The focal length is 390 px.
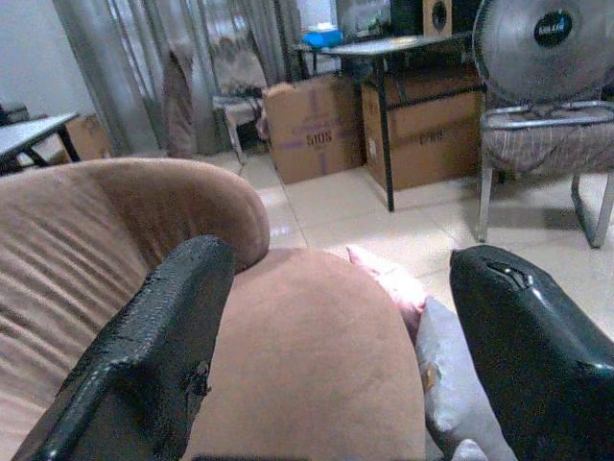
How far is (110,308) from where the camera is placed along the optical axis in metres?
0.69

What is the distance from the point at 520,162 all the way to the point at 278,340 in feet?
3.33

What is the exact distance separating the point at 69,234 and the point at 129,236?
0.350 feet

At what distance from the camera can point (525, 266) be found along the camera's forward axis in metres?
0.08

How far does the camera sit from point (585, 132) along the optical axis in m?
1.17

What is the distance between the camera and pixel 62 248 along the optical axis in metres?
0.67

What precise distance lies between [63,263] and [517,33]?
1355 millimetres

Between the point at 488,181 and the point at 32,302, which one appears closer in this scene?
the point at 32,302

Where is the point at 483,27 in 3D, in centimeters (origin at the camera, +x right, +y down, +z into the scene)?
(56.0, -66.1, 126.5)

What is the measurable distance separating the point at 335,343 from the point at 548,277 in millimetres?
563

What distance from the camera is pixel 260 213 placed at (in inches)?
35.36

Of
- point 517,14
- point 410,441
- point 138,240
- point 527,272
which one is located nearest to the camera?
point 527,272

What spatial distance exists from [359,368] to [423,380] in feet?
0.44

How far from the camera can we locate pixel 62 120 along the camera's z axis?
1296 millimetres

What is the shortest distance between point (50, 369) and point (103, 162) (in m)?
0.41

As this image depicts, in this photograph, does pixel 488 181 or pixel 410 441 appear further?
pixel 488 181

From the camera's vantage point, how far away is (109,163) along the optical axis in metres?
0.79

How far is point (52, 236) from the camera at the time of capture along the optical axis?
2.188ft

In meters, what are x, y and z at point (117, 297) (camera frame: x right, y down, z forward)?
(-0.350, 0.120, 0.711)

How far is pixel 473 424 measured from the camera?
55.4 centimetres

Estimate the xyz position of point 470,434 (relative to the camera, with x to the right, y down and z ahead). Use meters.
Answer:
(0.223, 0.282, 0.544)

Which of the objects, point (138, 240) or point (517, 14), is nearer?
point (138, 240)

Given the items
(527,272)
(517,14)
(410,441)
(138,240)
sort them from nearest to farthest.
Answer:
1. (527,272)
2. (410,441)
3. (138,240)
4. (517,14)
